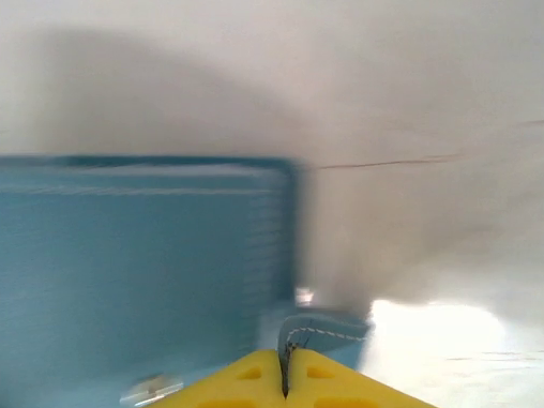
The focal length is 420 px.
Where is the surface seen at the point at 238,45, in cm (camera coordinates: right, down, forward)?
(-0.8, -3.8, 10.1)

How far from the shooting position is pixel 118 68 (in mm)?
111

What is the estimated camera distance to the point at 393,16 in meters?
0.091

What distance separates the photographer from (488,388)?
10.9cm

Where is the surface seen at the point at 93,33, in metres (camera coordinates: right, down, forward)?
(-0.046, -0.044, 0.110)

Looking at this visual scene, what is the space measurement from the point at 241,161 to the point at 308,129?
0.019m

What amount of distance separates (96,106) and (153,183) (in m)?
0.038

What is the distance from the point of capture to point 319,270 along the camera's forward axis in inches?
4.41

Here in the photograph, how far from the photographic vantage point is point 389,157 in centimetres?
9.9

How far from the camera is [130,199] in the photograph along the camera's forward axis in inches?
3.65

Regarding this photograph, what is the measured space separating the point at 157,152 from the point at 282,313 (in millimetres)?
54

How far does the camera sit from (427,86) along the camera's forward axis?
93mm

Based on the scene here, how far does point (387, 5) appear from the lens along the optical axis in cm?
9.1

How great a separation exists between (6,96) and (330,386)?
0.118m

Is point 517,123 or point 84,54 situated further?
point 84,54

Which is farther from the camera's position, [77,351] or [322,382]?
[77,351]

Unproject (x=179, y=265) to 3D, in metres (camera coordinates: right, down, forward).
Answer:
(-0.021, 0.014, 0.096)

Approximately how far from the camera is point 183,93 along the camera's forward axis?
0.355ft

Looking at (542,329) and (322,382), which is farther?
(542,329)

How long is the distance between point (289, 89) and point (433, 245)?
0.052 m

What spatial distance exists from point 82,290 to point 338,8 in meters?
0.085
